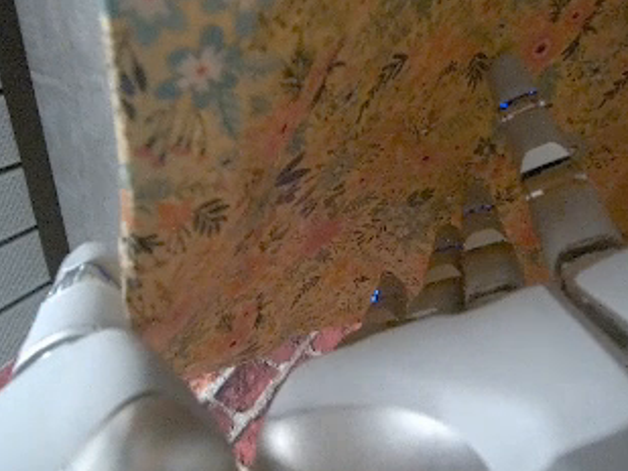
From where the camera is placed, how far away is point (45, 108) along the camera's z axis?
1.30m

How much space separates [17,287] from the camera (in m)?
1.44

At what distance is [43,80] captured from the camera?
1.25 m

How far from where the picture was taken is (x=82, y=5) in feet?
3.51

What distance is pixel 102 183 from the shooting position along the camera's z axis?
131.7 centimetres

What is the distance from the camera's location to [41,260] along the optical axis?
4.883 ft

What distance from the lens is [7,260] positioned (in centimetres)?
139.4
